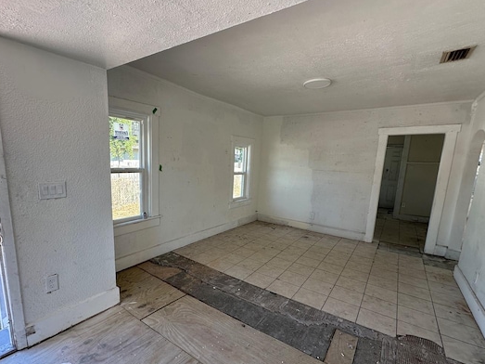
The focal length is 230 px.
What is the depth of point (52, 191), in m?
1.781
